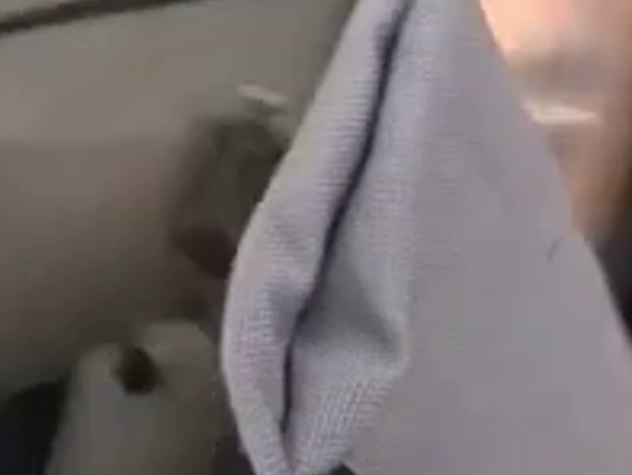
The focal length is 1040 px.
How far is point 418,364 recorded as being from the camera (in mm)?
120

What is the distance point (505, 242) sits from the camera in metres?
0.140

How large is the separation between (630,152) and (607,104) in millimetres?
22

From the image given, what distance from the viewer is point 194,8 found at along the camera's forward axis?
6.439 feet

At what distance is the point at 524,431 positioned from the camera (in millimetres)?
143

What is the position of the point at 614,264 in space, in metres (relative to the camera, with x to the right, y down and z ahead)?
(0.081, 0.008, 0.297)

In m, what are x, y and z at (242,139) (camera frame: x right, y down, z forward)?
(-0.025, -0.032, 0.348)

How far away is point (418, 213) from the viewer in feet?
0.390

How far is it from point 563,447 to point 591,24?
248 mm

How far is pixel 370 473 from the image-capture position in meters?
0.111

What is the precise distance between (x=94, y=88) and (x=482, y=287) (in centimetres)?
192.7

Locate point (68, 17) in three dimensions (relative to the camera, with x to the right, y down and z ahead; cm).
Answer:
(-50.9, -44.8, 215.3)

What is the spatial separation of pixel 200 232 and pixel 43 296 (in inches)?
19.93

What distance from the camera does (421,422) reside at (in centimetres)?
12.1

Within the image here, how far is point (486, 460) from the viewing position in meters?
0.133

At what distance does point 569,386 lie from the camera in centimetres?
15.6

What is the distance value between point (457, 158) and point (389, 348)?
2.8 centimetres

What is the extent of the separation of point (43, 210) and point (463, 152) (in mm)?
735
